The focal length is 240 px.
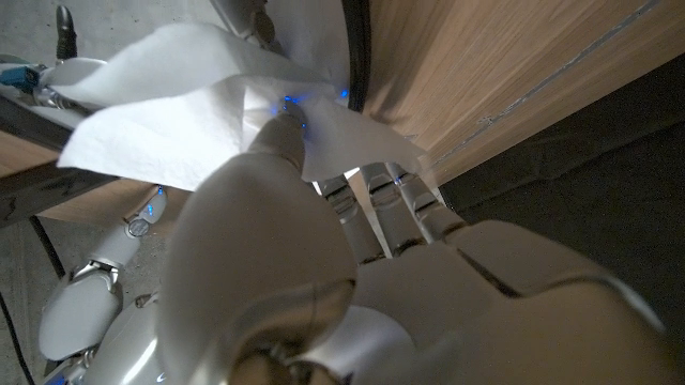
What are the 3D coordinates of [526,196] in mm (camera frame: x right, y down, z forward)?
(458, -6, 578)

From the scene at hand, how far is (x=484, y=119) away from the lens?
0.31m

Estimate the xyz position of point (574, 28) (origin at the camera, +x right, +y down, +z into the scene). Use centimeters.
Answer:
(17.5, -11.6, 17.6)

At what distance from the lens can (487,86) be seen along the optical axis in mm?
221

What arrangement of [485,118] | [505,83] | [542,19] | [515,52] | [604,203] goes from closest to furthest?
[542,19]
[515,52]
[505,83]
[485,118]
[604,203]

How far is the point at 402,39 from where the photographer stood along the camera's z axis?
13.1 cm

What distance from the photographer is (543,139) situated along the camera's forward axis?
1.665ft

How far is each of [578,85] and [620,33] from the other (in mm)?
107

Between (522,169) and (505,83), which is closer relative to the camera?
(505,83)

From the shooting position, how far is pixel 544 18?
154mm

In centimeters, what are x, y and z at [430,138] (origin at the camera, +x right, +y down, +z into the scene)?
(12.5, -7.4, 31.8)

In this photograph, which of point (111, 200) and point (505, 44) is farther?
point (111, 200)

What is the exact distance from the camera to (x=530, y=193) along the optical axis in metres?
0.57

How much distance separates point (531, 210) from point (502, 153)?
143 millimetres

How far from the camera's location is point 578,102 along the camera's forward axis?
38.5 centimetres

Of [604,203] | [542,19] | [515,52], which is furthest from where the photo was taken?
[604,203]

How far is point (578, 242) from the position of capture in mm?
498

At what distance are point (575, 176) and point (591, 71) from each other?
0.963 ft

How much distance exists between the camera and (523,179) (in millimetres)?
570

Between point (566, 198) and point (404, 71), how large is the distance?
557 millimetres

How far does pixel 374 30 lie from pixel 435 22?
0.04 metres

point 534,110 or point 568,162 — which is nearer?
point 534,110

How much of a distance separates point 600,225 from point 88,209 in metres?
0.76
